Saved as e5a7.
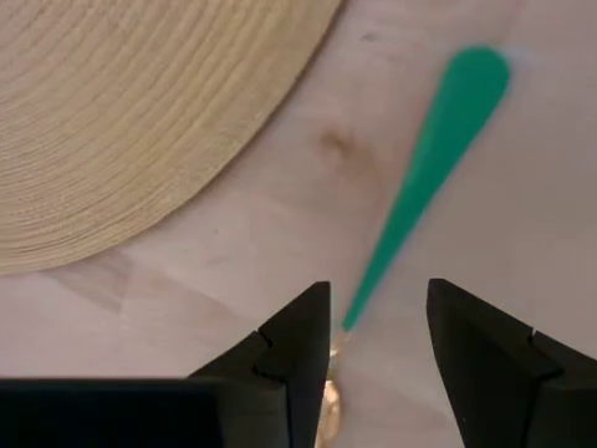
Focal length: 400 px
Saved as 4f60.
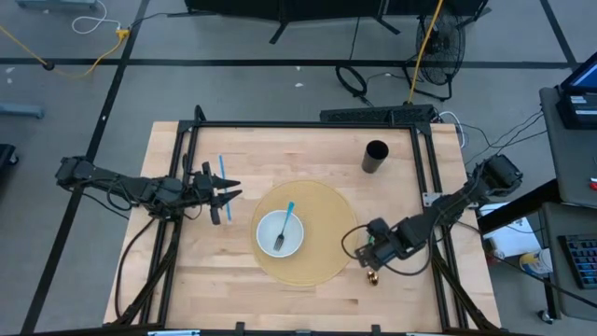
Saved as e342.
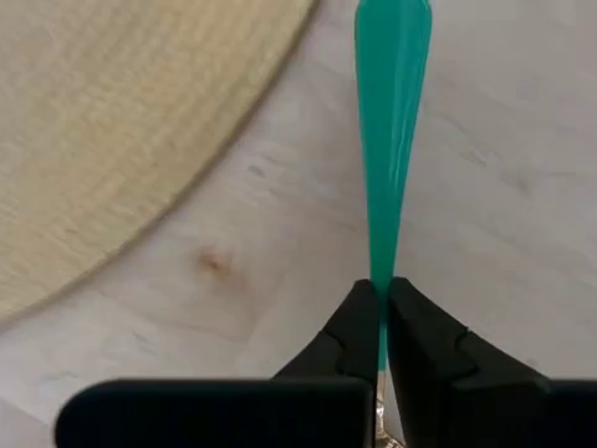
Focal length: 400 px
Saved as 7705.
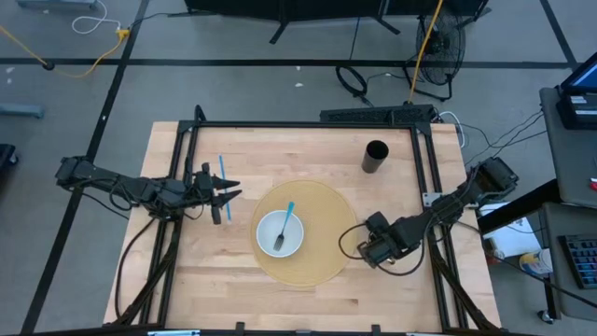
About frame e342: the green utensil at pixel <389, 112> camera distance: 9 centimeters.
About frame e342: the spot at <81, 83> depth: 12 centimeters.
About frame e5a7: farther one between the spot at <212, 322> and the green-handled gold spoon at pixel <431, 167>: The spot at <212, 322>.
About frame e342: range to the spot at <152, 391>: 4 centimeters.
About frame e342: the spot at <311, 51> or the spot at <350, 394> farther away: The spot at <311, 51>.
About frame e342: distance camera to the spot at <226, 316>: 13 centimeters.
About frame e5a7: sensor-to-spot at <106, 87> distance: 14 centimeters.
